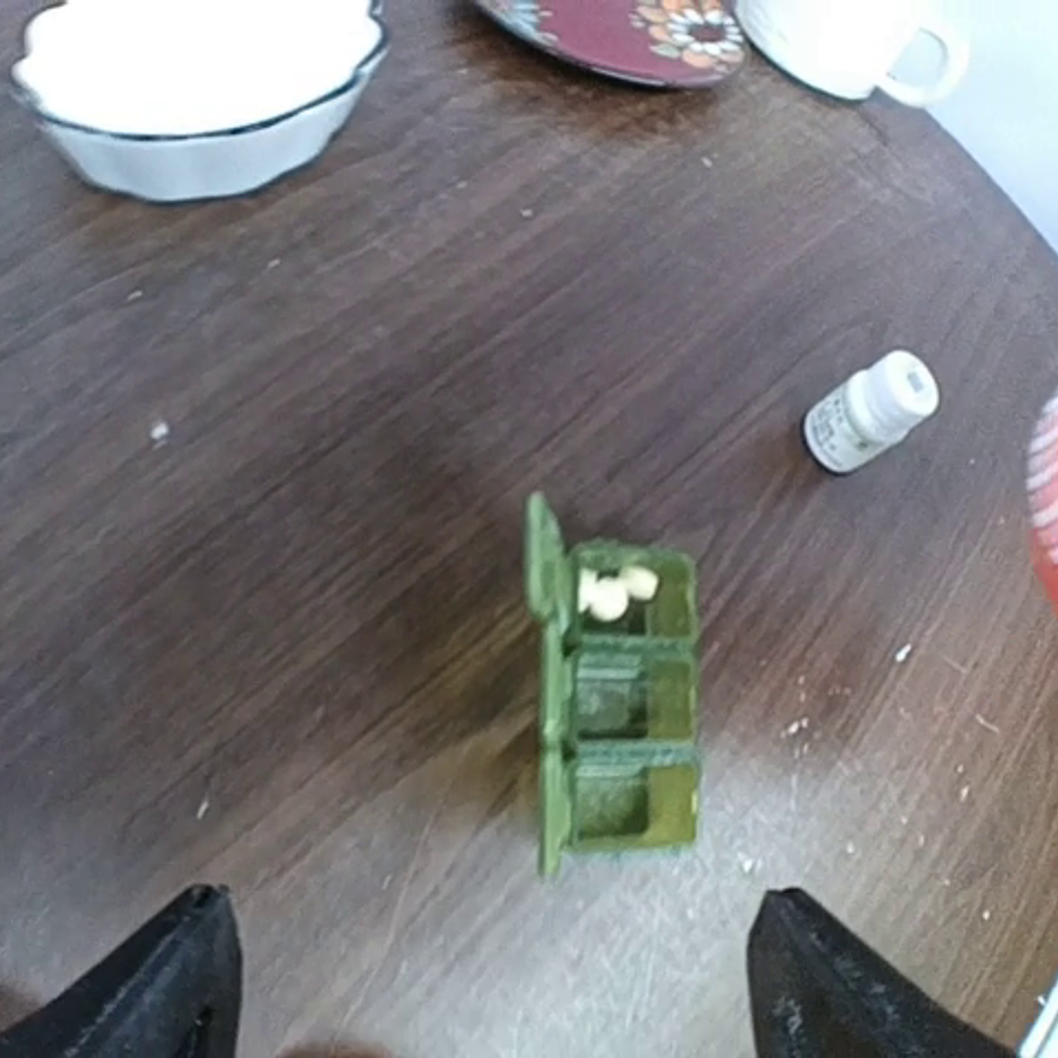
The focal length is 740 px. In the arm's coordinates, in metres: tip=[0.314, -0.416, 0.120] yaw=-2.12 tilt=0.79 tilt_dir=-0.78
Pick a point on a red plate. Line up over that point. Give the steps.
Red plate: at (642, 42)
Going straight down, the gripper lands at: (407, 868)
Error right in the image ≈ 0.097 m
Error up in the image ≈ 0.371 m
Image right, in the arm's axes = (cos(yaw), sin(yaw)) = (cos(-2.12), sin(-2.12)) = (-0.522, -0.853)
Image up, in the arm's axes = (-sin(yaw), cos(yaw)) = (0.853, -0.522)
Move = error right × image right + error up × image up = 0.097 × (-0.522, -0.853) + 0.371 × (0.853, -0.522) = (0.266, -0.276) m
Target = tip + move = (0.314, -0.416) + (0.266, -0.276) = (0.580, -0.692) m
Length of the move = √(0.266² + (-0.276)²) = 0.383 m
Lined up to begin with (within 0.02 m)? 0.383 ≥ 0.02, so no
